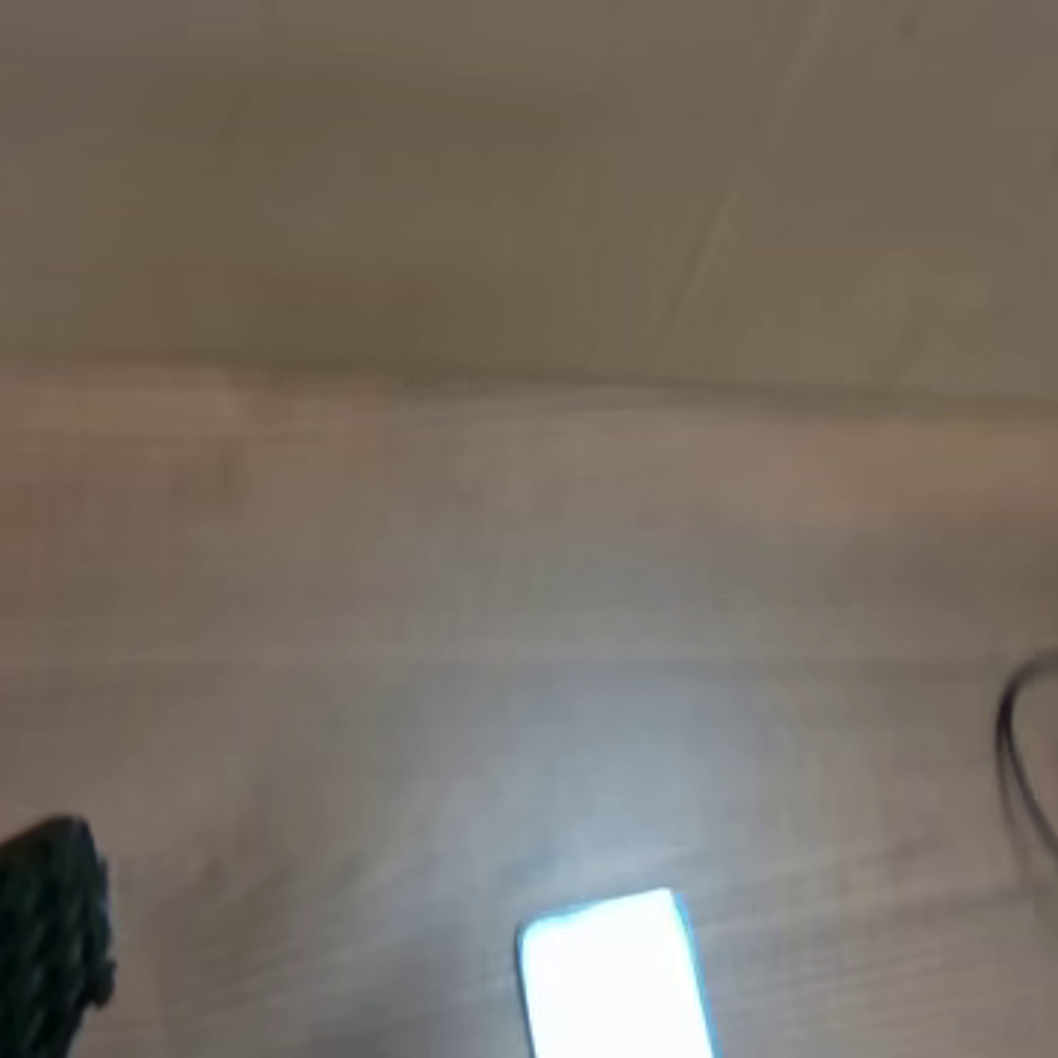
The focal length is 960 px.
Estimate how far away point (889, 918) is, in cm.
45.0
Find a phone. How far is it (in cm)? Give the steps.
Position in the image: (606, 953)
Edges: (523, 1003), (697, 970)
Span in pixels = sqrt((697 - 523)^2 + (1003 - 970)^2) = 177 px
Physical span ≈ 7.7 cm
Distance = focal length * physical span / span in pixels = 960 * 7.7 / 177 = 41.8 cm
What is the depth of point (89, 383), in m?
0.511
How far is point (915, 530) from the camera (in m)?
0.551
